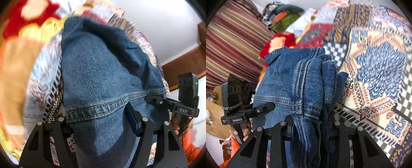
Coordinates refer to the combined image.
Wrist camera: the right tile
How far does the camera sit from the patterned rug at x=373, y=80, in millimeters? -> around 116 millimeters
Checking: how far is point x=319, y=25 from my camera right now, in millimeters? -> around 324 millimeters
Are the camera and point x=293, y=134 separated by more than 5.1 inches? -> no
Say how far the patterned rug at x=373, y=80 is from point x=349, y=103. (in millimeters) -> around 68 millimeters
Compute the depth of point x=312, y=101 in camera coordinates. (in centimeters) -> around 7.9 centimeters
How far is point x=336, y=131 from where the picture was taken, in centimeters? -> around 6.7 centimeters
